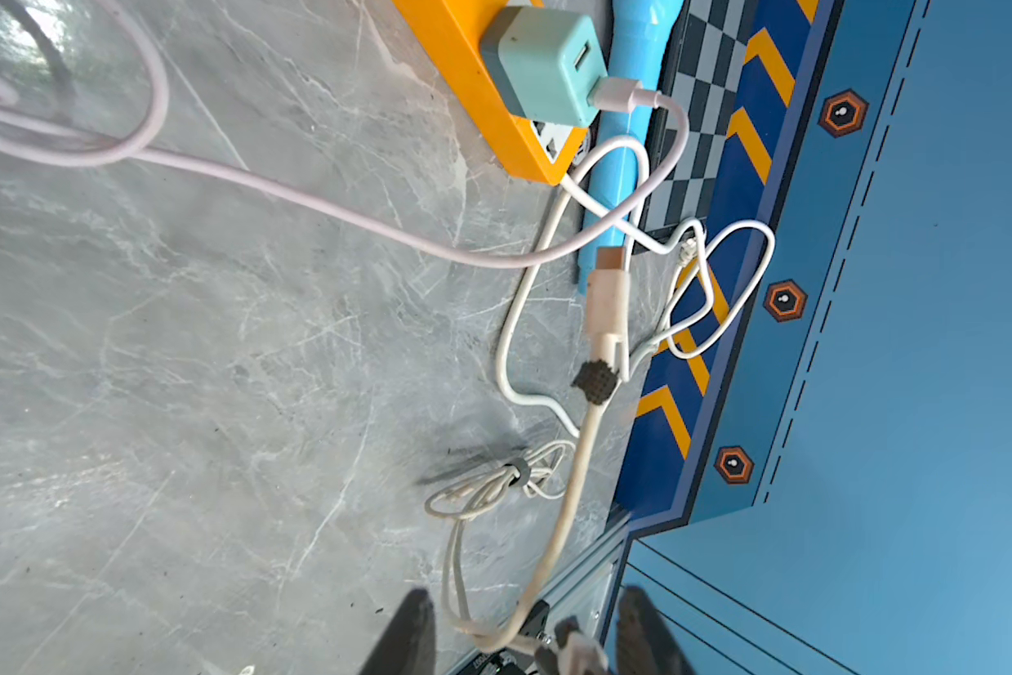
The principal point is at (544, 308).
Q1. Report x, y, z in centimeters for the teal adapter, relative to the camera, with axes x right, y down, z forward.
A1. (0.5, -9.1, 21.9)

